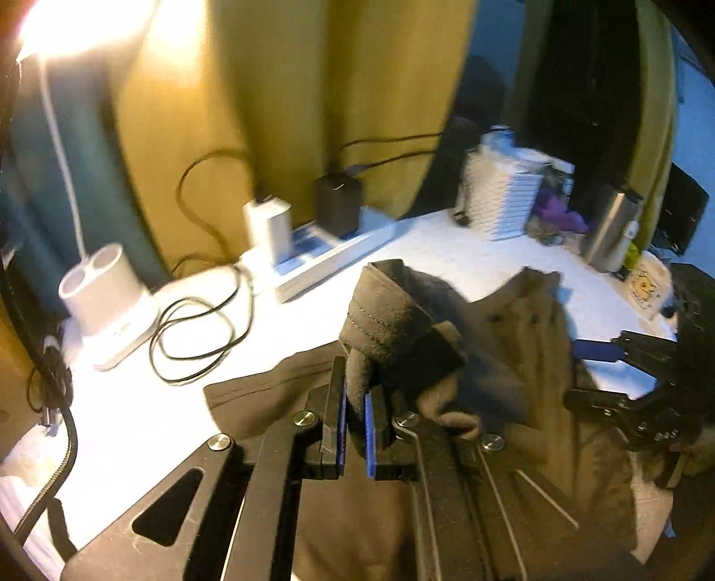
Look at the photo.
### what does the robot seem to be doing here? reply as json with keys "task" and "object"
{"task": "folding or handling clothing", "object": "dark garment"}

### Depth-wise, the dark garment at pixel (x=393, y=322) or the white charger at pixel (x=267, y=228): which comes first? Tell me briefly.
The dark garment, it seems.

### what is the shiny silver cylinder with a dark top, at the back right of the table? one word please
thermos

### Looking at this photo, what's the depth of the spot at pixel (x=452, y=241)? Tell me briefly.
Somewhere near 37.0 cm.

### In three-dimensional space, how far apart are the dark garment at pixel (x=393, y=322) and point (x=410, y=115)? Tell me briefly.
Straight line: 28.2 cm.

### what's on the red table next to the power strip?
the table is actually white, and there's a coiled black cable on it near the power strip.

